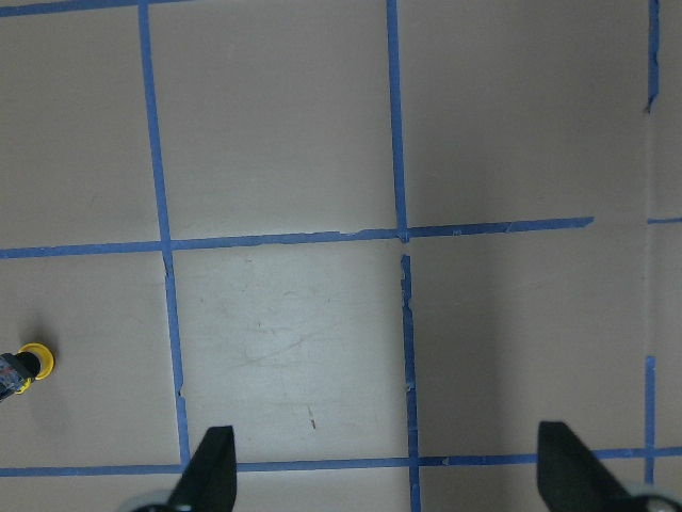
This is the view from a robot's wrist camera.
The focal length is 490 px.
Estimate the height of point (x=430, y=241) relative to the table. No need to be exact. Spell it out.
Zero centimetres

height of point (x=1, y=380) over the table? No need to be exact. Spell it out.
Seven centimetres

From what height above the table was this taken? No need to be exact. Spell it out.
Forty-nine centimetres

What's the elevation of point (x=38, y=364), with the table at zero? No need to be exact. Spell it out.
Two centimetres

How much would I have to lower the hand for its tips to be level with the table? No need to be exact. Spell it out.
Thirty-four centimetres

